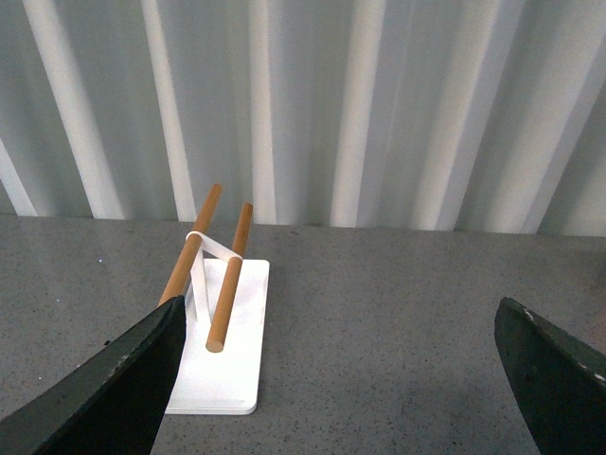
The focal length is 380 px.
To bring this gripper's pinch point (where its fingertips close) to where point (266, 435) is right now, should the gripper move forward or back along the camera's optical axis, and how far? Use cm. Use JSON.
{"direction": "forward", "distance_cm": 25.5}

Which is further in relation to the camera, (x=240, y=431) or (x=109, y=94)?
(x=109, y=94)

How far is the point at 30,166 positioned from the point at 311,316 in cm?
55.6

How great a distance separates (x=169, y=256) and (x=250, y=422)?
314 millimetres

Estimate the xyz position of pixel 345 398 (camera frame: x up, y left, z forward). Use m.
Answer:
(-0.172, -0.044, 0.393)

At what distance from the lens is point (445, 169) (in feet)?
2.075

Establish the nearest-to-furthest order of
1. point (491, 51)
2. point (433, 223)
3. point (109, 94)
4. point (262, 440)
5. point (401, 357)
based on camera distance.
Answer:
point (262, 440) → point (401, 357) → point (491, 51) → point (109, 94) → point (433, 223)

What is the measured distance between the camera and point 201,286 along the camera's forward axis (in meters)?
0.428

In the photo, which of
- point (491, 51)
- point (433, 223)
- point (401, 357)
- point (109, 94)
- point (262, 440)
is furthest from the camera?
point (433, 223)

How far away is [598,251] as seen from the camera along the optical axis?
66.2 centimetres

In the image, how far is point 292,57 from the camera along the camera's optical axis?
1.790 ft

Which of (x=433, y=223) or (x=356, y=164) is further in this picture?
(x=433, y=223)

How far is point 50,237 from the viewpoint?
0.628 m

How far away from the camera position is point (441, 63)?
563 millimetres

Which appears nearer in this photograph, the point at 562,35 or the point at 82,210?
the point at 562,35

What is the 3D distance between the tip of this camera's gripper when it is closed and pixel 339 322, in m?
0.398

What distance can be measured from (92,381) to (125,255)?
0.577 meters

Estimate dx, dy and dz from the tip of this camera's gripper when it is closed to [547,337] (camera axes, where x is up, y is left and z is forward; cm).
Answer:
(-0.1, -4.5, -2.0)

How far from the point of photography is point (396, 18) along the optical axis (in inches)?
20.13

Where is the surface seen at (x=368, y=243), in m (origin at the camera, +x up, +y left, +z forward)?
(-0.017, -0.114, 0.655)

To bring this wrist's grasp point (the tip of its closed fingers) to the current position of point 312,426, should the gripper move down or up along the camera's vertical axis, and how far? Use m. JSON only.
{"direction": "down", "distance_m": 0.166}

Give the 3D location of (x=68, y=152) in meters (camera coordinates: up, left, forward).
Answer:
(0.140, 0.403, 0.646)

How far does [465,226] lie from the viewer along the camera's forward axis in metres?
0.736

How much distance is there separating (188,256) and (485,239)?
0.544 m

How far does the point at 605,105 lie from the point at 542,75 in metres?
0.126

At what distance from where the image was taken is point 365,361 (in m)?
0.435

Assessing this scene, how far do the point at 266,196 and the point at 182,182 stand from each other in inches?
5.75
